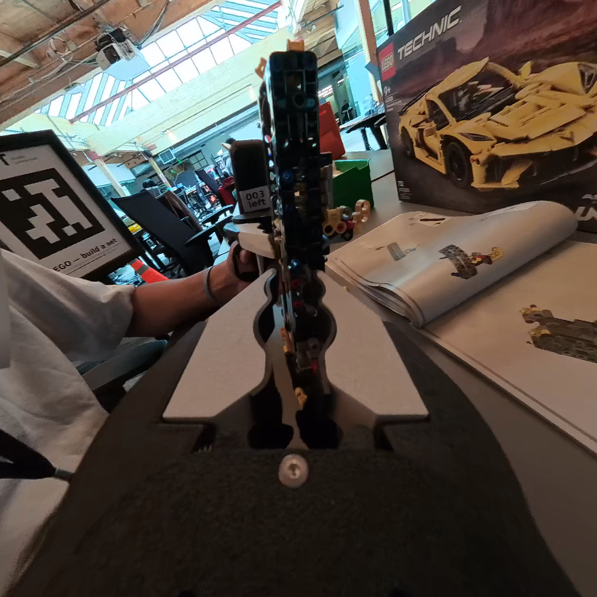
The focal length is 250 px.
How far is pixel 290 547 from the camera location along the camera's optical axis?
1.59 inches

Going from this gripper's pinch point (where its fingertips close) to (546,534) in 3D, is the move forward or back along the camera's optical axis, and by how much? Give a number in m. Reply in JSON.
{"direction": "back", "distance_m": 0.027}

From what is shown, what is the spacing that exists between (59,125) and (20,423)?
7.20 metres

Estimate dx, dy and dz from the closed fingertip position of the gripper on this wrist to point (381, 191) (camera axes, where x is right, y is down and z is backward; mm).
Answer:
(220, -268, -509)

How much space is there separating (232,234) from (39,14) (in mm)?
5716

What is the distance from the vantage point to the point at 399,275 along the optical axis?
0.961 ft

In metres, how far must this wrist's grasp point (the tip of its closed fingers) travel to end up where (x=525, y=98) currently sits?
0.33

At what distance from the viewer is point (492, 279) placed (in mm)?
249

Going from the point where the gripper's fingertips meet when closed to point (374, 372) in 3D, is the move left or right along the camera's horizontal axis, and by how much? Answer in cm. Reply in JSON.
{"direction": "right", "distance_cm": 2.4}

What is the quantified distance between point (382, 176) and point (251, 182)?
598mm

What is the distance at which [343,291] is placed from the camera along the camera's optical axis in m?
0.11

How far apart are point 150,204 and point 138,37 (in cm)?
438.9

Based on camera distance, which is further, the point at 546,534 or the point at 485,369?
the point at 485,369

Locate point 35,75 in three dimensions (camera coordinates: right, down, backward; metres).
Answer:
(-3.785, -3.207, -3.606)

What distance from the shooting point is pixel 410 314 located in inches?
9.87

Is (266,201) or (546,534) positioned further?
(266,201)

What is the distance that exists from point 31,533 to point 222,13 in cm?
740.9

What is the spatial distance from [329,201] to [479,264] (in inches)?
7.61

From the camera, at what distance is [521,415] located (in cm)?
16.7

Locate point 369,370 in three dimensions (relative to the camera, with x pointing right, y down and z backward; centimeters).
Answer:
(2.1, 2.2, -7.5)

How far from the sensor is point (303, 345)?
0.17 metres

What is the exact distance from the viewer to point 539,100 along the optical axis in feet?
0.83

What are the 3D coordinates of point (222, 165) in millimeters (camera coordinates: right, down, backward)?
(-1234, -2154, -4050)

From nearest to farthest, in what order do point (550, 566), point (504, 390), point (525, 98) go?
1. point (550, 566)
2. point (504, 390)
3. point (525, 98)

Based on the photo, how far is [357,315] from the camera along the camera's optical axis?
98 mm

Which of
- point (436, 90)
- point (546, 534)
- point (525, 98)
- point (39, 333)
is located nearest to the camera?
point (546, 534)

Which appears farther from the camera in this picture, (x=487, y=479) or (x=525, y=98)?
(x=525, y=98)
